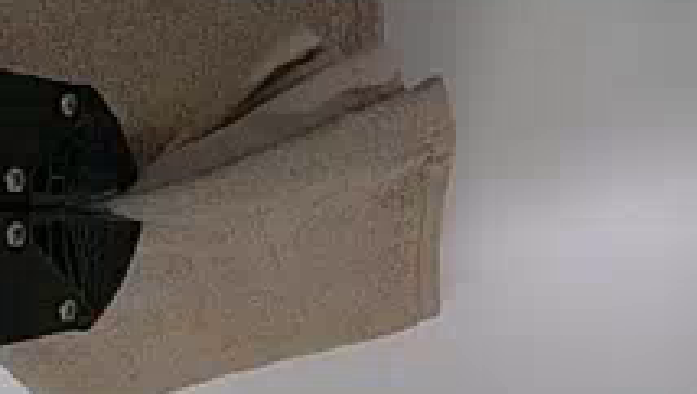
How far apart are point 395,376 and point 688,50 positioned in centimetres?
23.5

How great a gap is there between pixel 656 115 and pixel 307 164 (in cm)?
19.1

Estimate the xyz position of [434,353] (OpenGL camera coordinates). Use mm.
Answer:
(50, -90, -404)

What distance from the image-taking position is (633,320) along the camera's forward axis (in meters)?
0.427

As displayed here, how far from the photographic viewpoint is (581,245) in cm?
39.0

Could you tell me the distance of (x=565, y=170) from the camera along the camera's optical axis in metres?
0.364

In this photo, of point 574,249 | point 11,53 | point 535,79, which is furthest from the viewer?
point 574,249

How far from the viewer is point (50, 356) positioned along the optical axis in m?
0.317

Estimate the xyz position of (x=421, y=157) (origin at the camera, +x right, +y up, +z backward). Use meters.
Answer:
(0.032, 0.017, -0.310)

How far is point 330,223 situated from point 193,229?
0.198 ft

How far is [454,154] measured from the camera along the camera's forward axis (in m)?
0.346

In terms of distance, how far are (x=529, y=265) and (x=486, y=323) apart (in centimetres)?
4.3

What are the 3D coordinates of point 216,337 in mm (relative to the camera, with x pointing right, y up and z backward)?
(-63, -67, -341)

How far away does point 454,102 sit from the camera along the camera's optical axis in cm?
33.3

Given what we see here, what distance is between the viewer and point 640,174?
1.231ft

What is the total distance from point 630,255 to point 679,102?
0.093 meters

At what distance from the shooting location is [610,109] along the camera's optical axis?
35.2cm

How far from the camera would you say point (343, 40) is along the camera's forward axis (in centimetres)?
29.9

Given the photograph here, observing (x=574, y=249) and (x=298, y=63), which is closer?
(x=298, y=63)

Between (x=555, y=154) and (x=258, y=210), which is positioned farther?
(x=555, y=154)

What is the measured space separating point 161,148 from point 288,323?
0.108 metres

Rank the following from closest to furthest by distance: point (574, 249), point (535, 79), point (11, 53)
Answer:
point (11, 53), point (535, 79), point (574, 249)

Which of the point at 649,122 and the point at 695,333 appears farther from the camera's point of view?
the point at 695,333
